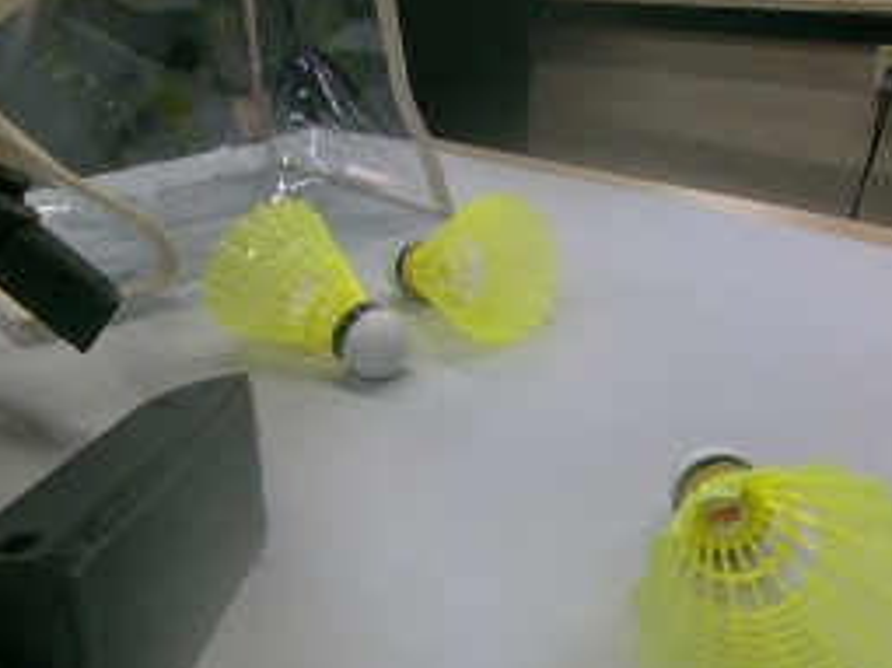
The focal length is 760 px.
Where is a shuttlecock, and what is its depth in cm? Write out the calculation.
Pixel: (281, 288)
Edges: (214, 249), (376, 304)
Span in the image = sqrt((376 - 214)^2 + (304 - 249)^2) = 171 px
True span ≈ 6.5 cm
Depth = focal length * true span / span in the image = 760 * 6.5 / 171 = 28.9 cm
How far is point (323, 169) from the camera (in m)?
0.45
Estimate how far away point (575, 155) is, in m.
1.83
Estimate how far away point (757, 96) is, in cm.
151.4
